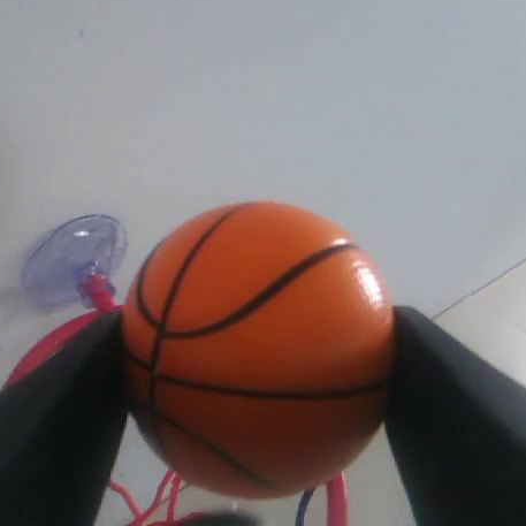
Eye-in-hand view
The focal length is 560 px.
How far apart are the fingertips and the orange ball at [259, 315] in cm?
about 2.7 centimeters
